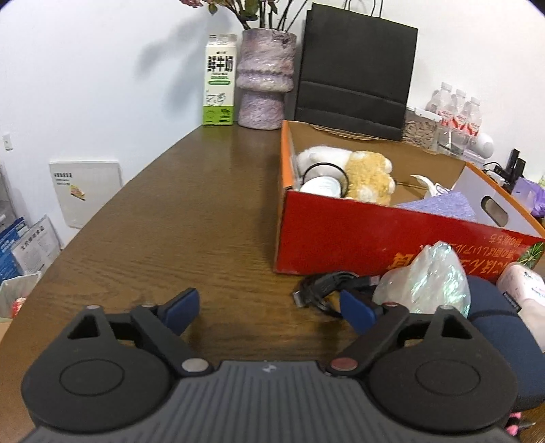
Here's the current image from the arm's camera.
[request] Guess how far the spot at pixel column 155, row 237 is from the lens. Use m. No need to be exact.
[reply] Depth: 0.22 m.
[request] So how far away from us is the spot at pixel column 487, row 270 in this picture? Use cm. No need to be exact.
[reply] 18 cm, roughly.
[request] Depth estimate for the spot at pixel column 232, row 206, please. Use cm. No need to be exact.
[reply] 27 cm, roughly.
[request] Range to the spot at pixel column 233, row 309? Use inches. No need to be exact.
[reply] Approximately 7 in.
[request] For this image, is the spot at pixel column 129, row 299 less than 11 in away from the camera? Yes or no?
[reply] Yes.
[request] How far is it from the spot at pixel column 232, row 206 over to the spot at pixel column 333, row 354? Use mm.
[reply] Around 186 mm.
